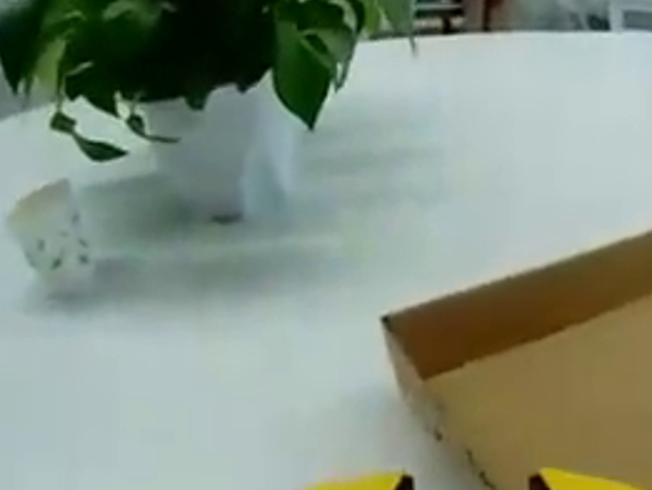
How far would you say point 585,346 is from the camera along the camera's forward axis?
254 millimetres

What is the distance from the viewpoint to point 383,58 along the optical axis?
2.739 ft

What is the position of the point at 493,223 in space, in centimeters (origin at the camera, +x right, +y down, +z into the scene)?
(13.5, -1.7, 41.2)

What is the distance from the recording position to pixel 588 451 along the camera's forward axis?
166 millimetres

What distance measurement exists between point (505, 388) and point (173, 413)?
0.205 meters

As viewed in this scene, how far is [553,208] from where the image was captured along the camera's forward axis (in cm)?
41.4

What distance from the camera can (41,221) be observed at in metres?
0.410

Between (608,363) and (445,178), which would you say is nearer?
(608,363)

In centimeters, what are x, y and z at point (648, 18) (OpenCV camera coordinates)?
(151.6, -114.7, 207.2)

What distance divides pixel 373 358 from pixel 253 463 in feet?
0.327

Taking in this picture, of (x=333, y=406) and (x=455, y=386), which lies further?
(x=333, y=406)

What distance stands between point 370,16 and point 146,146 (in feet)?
1.262

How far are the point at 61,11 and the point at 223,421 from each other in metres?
0.291

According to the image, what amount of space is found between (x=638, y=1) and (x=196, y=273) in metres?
2.534

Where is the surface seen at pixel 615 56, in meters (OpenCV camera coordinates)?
(0.459, -0.318, 0.732)

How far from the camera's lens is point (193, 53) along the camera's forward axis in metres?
0.355

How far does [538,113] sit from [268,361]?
17.14 inches

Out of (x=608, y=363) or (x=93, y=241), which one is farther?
(x=93, y=241)

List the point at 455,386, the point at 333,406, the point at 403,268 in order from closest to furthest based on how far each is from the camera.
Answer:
the point at 455,386
the point at 333,406
the point at 403,268

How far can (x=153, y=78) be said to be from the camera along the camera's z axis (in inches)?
14.28

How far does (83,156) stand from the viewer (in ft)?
2.372

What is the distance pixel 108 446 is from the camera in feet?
0.996

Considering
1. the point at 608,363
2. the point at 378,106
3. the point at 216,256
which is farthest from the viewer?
the point at 378,106
